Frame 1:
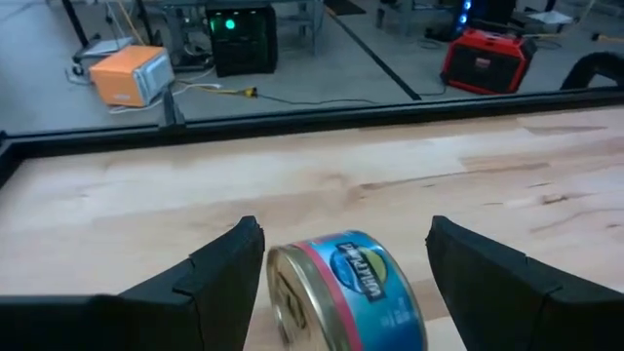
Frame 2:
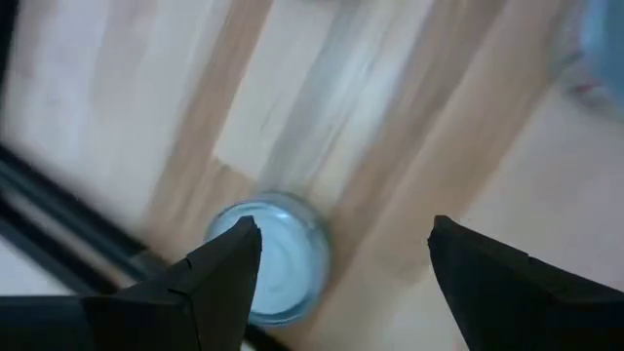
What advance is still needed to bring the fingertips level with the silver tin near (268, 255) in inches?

In the gripper's forward direction, the gap from the tips to the silver tin near (268, 255) measures 3.3 in.

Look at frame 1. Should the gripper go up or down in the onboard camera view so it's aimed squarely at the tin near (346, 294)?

To face the tin near (346, 294) head-on, the arm should shift in its camera frame down.

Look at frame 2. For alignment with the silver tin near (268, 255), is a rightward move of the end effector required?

no

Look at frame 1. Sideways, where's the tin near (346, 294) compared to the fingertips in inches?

Compared with the fingertips, the tin near (346, 294) sits off to the side by 0.1 in right.

